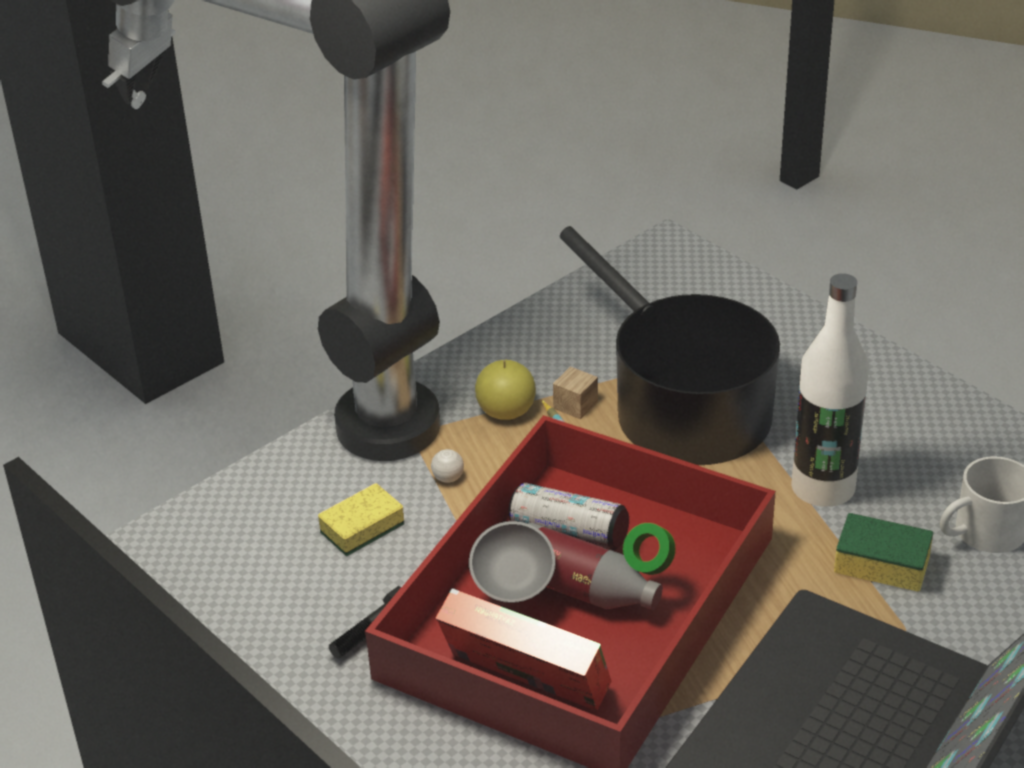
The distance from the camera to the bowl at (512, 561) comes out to 2.08 m.
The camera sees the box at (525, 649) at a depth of 1.94 m.
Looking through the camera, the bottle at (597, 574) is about 2.06 m away.
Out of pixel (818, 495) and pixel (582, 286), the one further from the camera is pixel (582, 286).
